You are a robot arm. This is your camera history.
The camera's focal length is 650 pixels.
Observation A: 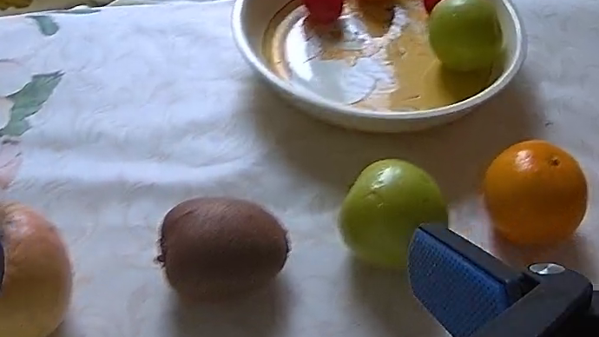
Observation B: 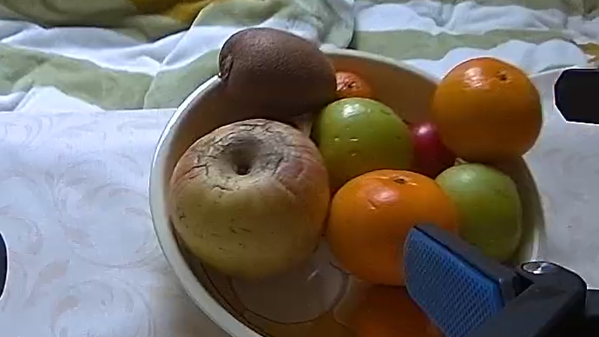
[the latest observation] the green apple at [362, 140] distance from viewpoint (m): 0.30
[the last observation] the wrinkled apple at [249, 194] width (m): 0.07
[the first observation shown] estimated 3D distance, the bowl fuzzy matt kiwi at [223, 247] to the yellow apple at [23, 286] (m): 0.09
